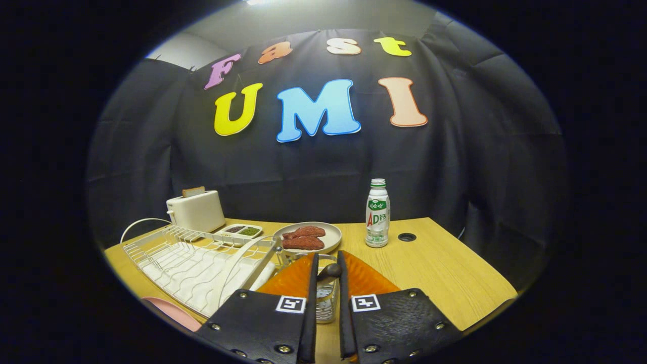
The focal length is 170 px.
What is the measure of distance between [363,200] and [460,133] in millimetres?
548

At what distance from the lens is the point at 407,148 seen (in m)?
0.558

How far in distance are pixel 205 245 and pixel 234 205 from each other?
13.12 inches

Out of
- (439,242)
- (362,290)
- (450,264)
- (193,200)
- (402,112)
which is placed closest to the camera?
(362,290)

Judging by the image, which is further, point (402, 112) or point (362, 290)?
point (402, 112)

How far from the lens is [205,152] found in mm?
682

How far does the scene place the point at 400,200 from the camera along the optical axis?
23.40 inches

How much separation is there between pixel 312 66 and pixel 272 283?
2.756ft

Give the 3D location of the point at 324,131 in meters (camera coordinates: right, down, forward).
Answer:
(-0.019, -0.246, 0.591)

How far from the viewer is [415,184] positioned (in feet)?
1.892

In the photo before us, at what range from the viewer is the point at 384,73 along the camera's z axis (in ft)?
1.667

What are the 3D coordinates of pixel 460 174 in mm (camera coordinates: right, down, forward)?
(557, -70, 537)

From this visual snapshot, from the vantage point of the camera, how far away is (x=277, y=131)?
0.614 metres

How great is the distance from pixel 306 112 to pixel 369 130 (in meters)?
0.259

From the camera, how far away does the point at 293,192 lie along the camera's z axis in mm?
646

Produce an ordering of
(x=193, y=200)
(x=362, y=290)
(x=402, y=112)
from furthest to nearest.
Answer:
1. (x=402, y=112)
2. (x=193, y=200)
3. (x=362, y=290)

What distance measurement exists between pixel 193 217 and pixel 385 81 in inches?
36.99

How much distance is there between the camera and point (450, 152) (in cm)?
53.3

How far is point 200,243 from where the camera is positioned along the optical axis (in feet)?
1.328

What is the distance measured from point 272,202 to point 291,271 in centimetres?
60.4

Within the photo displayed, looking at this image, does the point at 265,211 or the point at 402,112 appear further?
the point at 265,211

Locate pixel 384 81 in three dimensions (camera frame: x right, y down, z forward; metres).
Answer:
(0.227, -0.506, 0.518)

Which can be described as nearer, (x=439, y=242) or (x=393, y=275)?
(x=393, y=275)
